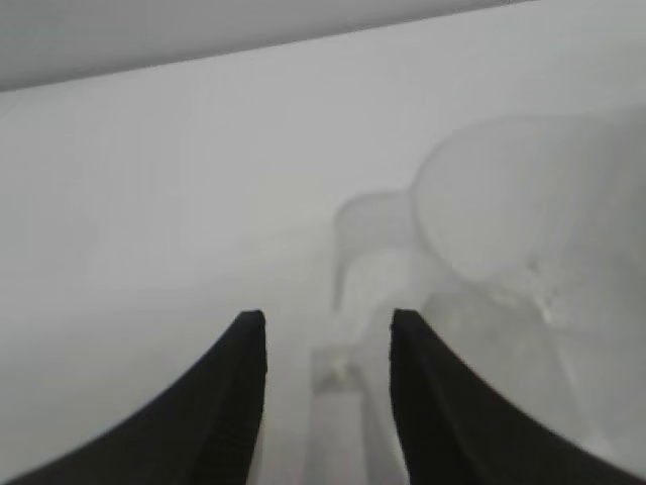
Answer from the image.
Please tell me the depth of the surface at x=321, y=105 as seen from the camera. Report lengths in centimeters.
29.2
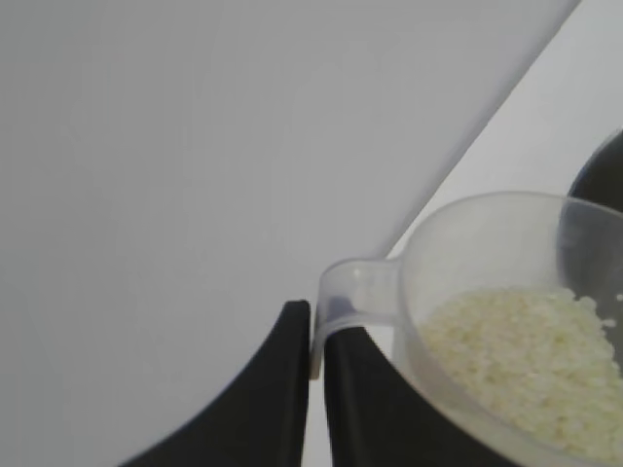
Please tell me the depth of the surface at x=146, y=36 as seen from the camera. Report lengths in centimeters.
37.7
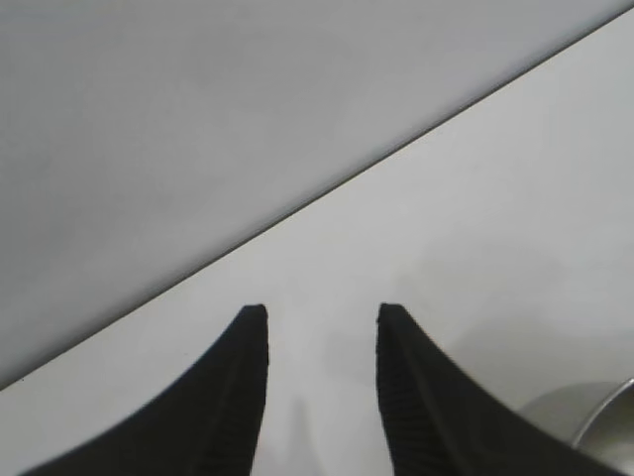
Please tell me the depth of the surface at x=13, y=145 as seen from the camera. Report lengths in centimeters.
22.2
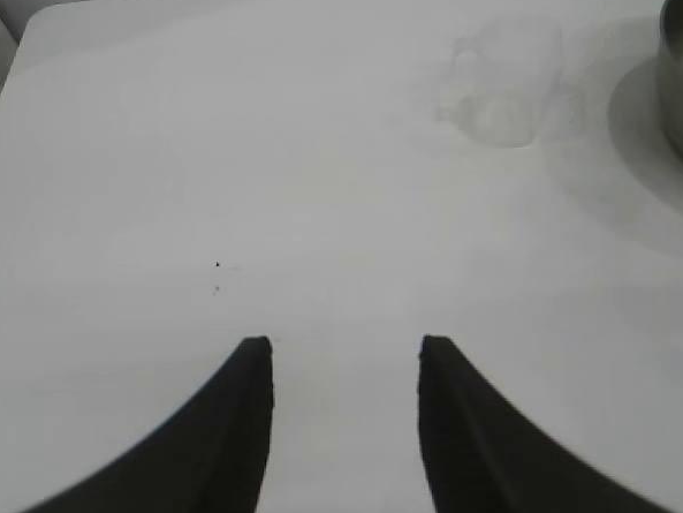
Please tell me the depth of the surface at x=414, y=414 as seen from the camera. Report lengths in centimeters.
35.9
